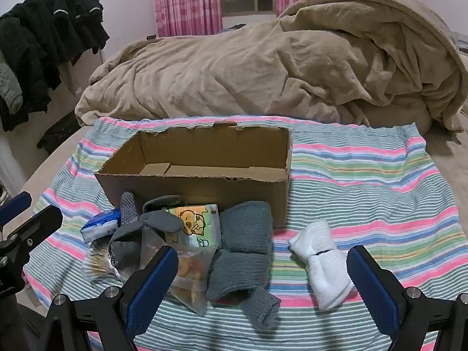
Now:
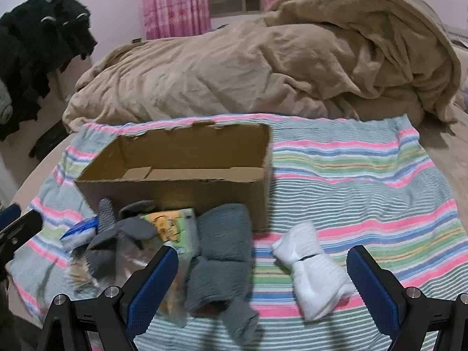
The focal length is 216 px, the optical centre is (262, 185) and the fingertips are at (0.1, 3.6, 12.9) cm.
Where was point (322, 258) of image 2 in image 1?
[334, 253]
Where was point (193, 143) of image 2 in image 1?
[214, 142]
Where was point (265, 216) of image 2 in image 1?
[285, 214]
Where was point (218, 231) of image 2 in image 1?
[241, 225]
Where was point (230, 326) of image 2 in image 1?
[251, 313]
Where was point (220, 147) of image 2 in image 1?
[240, 147]
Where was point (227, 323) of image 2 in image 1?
[247, 311]
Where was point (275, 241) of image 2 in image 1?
[292, 237]
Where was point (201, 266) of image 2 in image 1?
[224, 258]
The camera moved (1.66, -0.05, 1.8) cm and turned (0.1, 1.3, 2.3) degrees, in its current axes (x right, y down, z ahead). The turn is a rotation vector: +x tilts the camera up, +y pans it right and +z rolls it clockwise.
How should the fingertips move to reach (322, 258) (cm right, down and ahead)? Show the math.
In image 1: (334, 253)
Lens distortion: too large to triangulate
Depth by eye: about 18.1 cm
Right of the camera: about 5.4 cm
Down from the camera: about 6.5 cm
From the fingertips = (right, down, depth) - fingertips = (5.4, 6.5, 18.1) - (0.1, 3.6, 12.9) = (5.3, 2.9, 5.2) cm
If I closed now, would that point be between the fingertips? no
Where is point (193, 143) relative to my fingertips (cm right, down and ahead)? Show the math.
In image 1: (214, 142)
Lens distortion: too large to triangulate
Depth by eye: about 29.6 cm
Right of the camera: about -10.0 cm
Down from the camera: about -6.1 cm
From the fingertips = (right, down, depth) - fingertips = (-10.0, -6.1, 29.6) - (0.1, 3.6, 12.9) = (-10.1, -9.7, 16.7) cm
If I closed now, would that point be between the fingertips? no
